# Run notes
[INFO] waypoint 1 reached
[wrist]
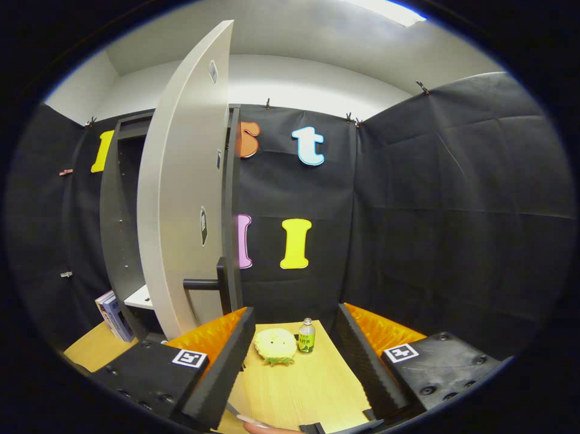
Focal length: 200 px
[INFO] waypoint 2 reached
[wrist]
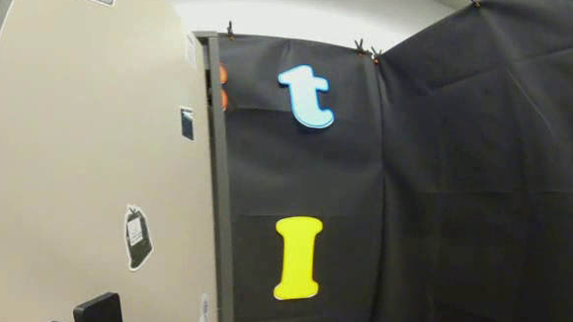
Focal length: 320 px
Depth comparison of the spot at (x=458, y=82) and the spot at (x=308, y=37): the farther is the spot at (x=308, y=37).
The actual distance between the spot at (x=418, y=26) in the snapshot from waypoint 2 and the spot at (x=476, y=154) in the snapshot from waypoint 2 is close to 42.3 in.
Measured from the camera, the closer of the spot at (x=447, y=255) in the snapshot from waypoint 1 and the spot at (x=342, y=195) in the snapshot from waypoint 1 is the spot at (x=447, y=255) in the snapshot from waypoint 1.
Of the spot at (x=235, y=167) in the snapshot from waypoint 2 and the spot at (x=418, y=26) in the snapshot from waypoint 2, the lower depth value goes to the spot at (x=235, y=167) in the snapshot from waypoint 2.
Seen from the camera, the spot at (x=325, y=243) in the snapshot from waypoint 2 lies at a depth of 42.6 in.
